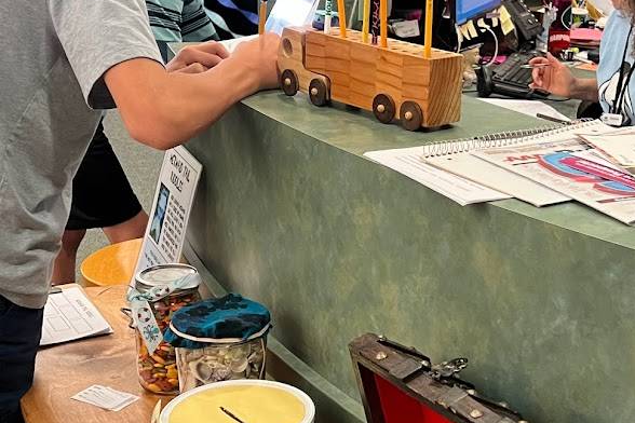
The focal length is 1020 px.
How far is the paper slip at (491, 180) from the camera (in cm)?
122.8
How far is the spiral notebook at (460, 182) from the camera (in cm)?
128.3
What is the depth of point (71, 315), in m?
1.971
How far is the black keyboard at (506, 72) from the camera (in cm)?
345.7
